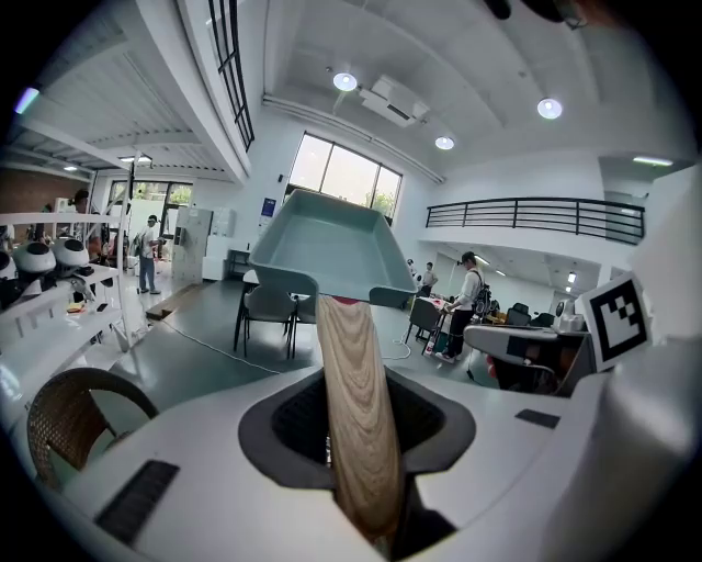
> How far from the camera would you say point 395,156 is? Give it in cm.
451
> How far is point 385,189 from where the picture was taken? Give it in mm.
5128
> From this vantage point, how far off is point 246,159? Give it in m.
2.69
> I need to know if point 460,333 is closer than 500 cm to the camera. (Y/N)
Y
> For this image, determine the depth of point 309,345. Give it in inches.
77
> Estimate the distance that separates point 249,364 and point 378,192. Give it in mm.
5629
